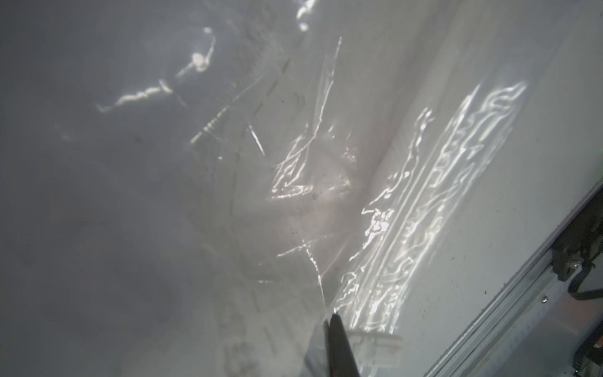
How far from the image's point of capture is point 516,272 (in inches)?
8.81

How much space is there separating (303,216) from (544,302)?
37.5 cm

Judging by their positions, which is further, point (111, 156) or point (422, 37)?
point (422, 37)

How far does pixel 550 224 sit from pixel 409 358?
0.20 metres

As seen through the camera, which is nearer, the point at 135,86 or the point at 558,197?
the point at 135,86

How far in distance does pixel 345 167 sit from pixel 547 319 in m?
0.42

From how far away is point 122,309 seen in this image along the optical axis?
0.08 m

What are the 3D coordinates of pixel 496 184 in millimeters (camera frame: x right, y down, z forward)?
(139, -9, 160)

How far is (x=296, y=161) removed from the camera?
0.278 feet

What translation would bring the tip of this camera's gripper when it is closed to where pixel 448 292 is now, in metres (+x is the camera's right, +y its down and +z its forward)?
(0.116, 0.027, 0.087)

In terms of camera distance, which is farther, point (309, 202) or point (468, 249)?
point (468, 249)

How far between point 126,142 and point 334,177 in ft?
0.24

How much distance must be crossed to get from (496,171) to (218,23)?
0.618 feet

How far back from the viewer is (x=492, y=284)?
21.0 cm

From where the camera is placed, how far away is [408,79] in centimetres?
9.0

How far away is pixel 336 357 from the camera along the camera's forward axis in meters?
0.07

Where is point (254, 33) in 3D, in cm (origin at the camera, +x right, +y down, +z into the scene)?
(-2.0, -5.1, 6.9)

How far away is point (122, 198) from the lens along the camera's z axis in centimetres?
7.2

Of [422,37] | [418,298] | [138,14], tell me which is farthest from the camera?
[418,298]

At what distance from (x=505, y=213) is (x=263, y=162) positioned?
21.0 centimetres

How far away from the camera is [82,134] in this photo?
0.207 feet

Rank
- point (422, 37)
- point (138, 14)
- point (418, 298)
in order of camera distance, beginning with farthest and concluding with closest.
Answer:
point (418, 298), point (422, 37), point (138, 14)

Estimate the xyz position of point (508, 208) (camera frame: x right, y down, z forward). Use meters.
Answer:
(0.166, 0.008, 0.179)

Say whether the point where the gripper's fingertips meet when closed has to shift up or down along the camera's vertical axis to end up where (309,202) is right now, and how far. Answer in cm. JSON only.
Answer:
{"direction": "up", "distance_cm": 4.8}

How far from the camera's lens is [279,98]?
0.251 ft

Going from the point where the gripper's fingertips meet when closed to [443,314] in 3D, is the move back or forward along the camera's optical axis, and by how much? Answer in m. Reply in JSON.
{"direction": "forward", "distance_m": 0.094}

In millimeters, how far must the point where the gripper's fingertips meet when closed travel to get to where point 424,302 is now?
120
